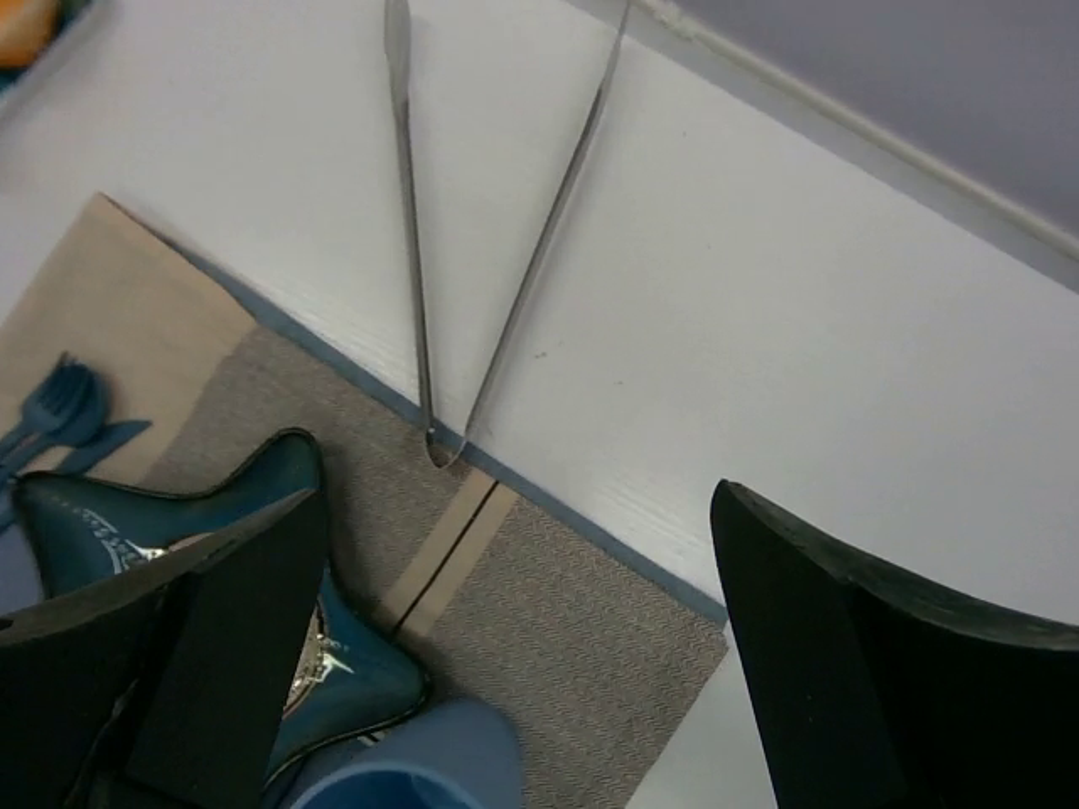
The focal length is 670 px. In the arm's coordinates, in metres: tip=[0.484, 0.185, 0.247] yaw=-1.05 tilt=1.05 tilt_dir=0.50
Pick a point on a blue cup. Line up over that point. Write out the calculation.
Blue cup: at (456, 757)
Going straight down, the gripper lands at: (522, 515)
Offset right in the image ≈ -0.024 m
Offset up in the image ≈ -0.088 m
Image right, in the arm's axes = (cos(yaw), sin(yaw)) = (cos(-1.05), sin(-1.05)) = (0.498, -0.867)
Image up, in the arm's axes = (-sin(yaw), cos(yaw)) = (0.867, 0.498)
Move = offset right × image right + offset up × image up = -0.024 × (0.498, -0.867) + (-0.088) × (0.867, 0.498) = (-0.088, -0.023) m
Target = tip + move = (0.484, 0.185) + (-0.088, -0.023) = (0.396, 0.162) m
Length of the move = √((-0.088)² + (-0.023)²) = 0.091 m
Already lined up (within 0.02 m)? 0.091 ≥ 0.02, so no
